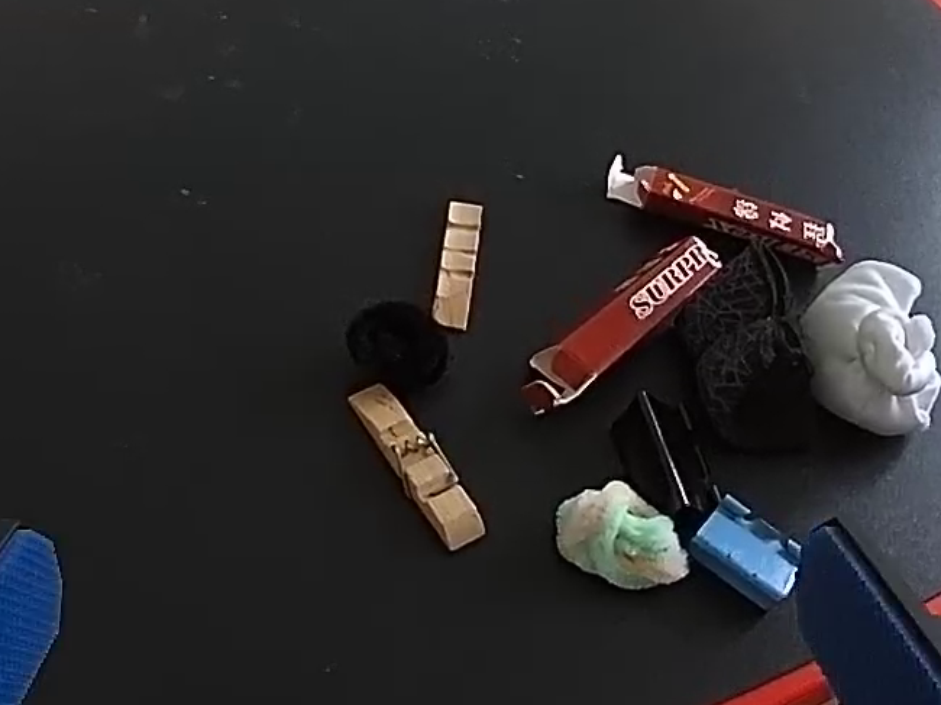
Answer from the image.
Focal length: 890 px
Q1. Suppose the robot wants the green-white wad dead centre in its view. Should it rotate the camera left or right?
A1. right

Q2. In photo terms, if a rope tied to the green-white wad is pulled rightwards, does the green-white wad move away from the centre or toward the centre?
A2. away from the centre

